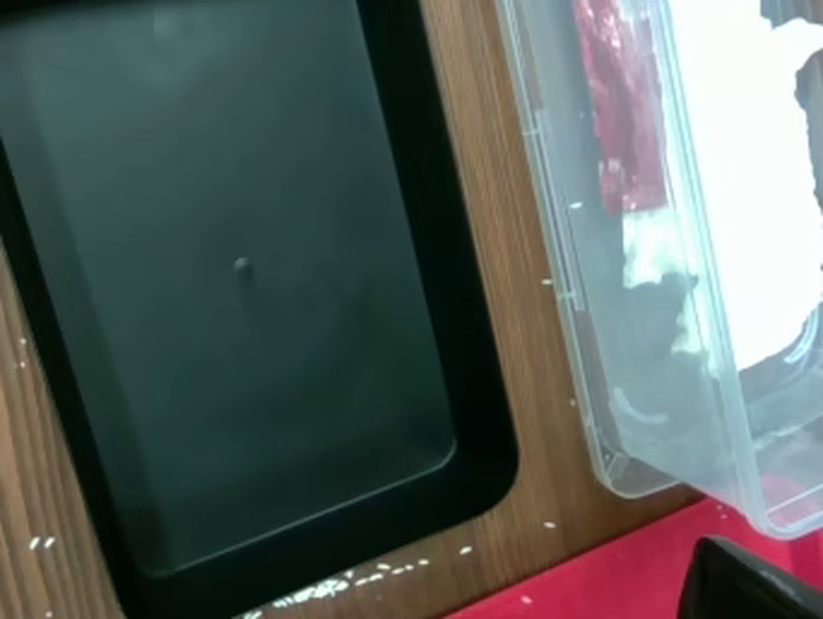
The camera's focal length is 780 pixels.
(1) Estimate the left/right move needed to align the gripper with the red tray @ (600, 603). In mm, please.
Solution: right by 160 mm
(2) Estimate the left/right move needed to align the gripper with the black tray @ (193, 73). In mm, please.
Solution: left by 50 mm
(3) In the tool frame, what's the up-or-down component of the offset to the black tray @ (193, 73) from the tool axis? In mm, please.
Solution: up by 12 mm
